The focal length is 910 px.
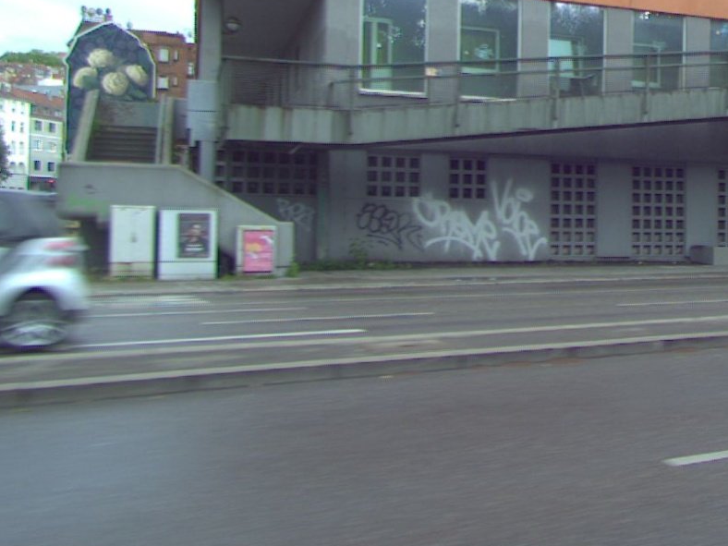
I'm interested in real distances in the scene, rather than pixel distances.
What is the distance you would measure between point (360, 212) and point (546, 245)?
212 inches

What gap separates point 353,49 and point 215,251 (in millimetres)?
6041

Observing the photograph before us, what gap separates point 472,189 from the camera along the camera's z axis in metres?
25.2

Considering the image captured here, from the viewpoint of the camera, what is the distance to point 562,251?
25.7m

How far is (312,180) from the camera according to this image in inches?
969

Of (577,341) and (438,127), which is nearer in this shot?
(577,341)

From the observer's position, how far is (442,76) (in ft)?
80.8

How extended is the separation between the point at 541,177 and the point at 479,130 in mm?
2976

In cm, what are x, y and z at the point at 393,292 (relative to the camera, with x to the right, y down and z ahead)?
(50, 31, 1553)

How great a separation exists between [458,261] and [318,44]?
6.74 m

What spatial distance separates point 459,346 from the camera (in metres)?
8.29

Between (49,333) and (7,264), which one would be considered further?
(49,333)

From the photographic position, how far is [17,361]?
7.91 m

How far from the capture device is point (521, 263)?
23.2 m

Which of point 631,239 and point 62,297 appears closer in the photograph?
point 62,297

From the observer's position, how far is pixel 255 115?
20.6 metres

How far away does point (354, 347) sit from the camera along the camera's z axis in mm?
8214

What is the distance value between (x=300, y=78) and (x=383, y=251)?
23.7ft

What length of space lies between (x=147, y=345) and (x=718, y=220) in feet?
73.1

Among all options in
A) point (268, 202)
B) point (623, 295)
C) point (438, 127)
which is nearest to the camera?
point (623, 295)

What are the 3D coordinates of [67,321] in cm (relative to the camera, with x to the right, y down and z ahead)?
(-278, 42, 974)

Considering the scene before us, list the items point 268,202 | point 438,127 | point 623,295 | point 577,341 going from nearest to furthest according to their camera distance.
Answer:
point 577,341
point 623,295
point 438,127
point 268,202

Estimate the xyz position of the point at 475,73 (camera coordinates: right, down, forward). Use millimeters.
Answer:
(2581, -4527, 21283)
